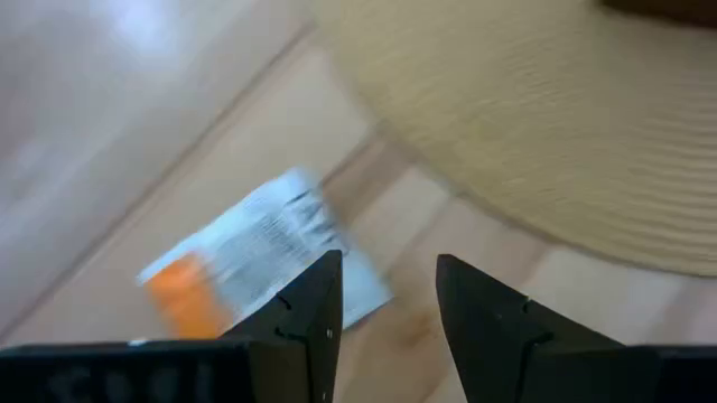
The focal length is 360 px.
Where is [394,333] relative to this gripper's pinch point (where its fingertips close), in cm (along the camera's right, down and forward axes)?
(0.3, 3.2, 3.5)

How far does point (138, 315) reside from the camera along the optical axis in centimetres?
14.8

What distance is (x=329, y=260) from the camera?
0.318ft

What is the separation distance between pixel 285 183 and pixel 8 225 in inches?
4.87

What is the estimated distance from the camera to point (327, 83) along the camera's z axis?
0.166 meters

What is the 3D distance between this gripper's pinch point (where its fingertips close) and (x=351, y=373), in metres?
0.059

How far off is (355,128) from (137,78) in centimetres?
10.8

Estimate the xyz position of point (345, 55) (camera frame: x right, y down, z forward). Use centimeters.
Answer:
(-0.7, -6.9, 16.8)

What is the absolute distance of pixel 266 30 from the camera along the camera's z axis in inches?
6.85

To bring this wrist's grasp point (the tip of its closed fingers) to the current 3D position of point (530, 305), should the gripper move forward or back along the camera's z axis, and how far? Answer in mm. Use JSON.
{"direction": "back", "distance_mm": 36}

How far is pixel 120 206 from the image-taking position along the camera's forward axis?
0.158m

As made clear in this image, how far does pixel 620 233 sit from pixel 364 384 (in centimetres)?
12.2

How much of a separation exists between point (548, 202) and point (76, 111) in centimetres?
21.7

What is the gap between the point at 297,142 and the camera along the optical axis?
0.531 feet

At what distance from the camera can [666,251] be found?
14.9cm

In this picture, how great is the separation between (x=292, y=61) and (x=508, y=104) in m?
0.101

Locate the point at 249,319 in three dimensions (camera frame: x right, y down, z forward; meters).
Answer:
(-0.020, 0.021, 0.065)

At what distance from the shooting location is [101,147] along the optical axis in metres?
0.164

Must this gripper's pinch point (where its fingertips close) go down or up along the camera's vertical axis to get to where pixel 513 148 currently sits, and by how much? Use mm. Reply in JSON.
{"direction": "up", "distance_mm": 43}

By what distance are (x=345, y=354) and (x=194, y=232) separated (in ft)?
0.268

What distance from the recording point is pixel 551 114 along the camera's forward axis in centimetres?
16.0

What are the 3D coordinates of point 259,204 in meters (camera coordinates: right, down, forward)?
(-0.044, 0.000, 0.154)
